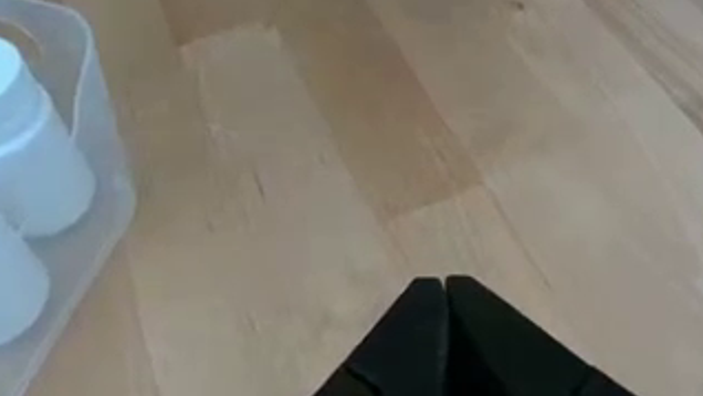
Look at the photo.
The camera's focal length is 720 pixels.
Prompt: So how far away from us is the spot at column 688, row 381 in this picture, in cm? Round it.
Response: about 24 centimetres

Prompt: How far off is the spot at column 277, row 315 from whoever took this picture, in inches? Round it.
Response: about 10 inches

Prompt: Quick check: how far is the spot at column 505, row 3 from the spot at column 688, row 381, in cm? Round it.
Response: about 19 centimetres

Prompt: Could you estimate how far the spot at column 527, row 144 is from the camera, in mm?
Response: about 295 millimetres

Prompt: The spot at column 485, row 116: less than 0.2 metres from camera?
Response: no

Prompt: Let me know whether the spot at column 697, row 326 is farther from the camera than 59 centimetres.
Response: no

